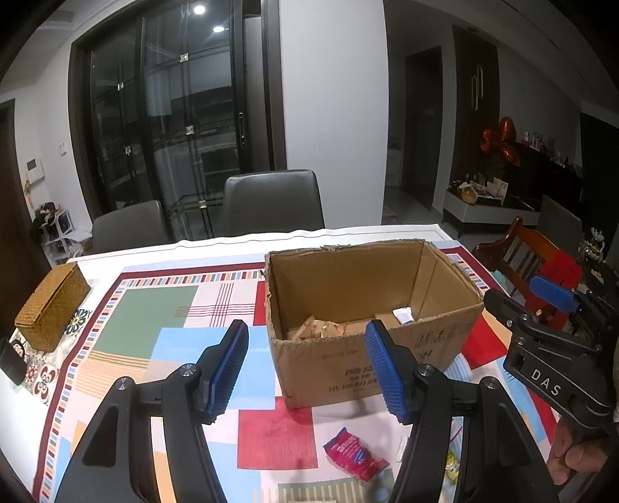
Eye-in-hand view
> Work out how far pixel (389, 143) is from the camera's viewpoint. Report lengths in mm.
3158
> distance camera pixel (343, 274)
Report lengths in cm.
33.3
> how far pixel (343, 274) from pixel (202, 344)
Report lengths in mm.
259
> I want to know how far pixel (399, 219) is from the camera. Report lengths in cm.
241.4
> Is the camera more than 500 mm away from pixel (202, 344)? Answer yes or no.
No.
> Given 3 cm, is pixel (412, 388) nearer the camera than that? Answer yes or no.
No.
